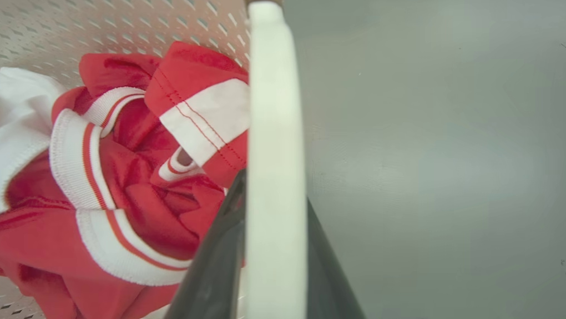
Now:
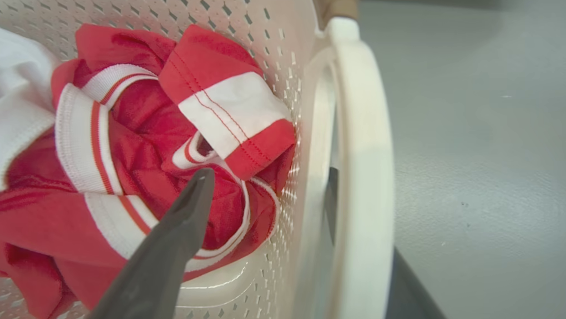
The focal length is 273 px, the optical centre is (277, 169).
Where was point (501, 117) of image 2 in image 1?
[427, 4]
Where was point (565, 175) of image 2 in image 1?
[466, 28]
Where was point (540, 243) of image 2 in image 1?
[455, 65]
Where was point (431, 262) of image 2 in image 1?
[397, 86]
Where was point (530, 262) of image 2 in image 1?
[451, 75]
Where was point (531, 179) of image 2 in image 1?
[447, 33]
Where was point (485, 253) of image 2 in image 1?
[426, 76]
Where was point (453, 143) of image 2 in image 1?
[402, 22]
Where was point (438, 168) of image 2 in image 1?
[396, 36]
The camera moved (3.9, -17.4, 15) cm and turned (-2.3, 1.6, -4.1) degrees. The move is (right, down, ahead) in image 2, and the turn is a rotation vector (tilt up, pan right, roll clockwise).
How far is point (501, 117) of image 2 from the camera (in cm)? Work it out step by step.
Same point in image 1: (427, 4)
Lens distortion: too large to triangulate
Depth ~ 19.0 cm
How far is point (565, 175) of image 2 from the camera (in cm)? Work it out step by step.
Same point in image 1: (466, 28)
Lens distortion: too large to triangulate
Depth ~ 17.8 cm
